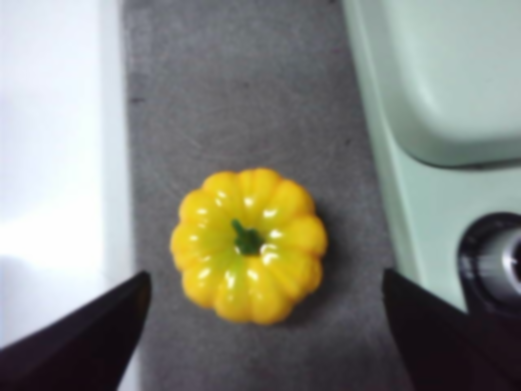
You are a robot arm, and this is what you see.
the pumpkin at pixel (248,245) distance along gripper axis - 1.7 inches
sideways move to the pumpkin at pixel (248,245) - left 0.4 inches
